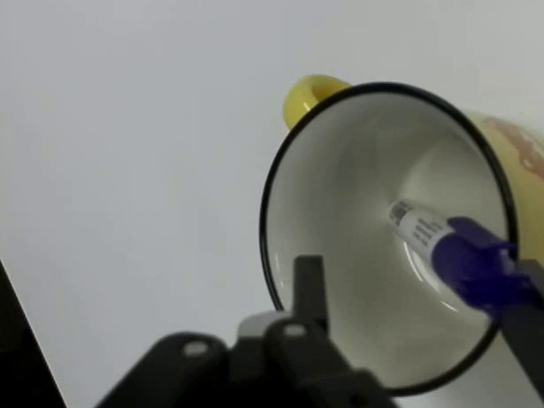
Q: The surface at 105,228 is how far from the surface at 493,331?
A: 34.6 centimeters.
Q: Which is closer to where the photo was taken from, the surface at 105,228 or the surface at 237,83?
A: The surface at 237,83.
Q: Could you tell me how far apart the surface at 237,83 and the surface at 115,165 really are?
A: 13.2 centimeters.
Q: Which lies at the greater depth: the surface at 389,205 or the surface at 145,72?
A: The surface at 145,72.
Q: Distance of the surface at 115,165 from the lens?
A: 45.6 centimeters.
